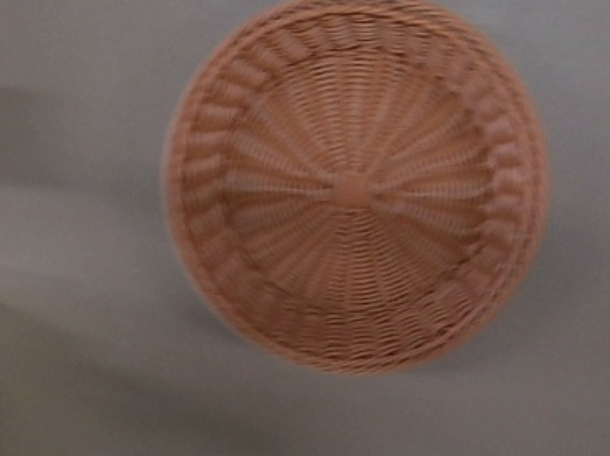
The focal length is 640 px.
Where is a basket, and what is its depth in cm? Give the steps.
Location: (358, 153)
Edges: (186, 266), (527, 96)
Size in pixels = √((527 − 186)² + (266 − 96)²) = 381 px
Actual size ≈ 29.0 cm
Distance from the camera = focal length × actual size ÷ size in pixels = 640 × 29.0 ÷ 381 = 48.7 cm
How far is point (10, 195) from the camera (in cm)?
57.5
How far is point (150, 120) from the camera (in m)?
0.540
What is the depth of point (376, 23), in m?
0.460
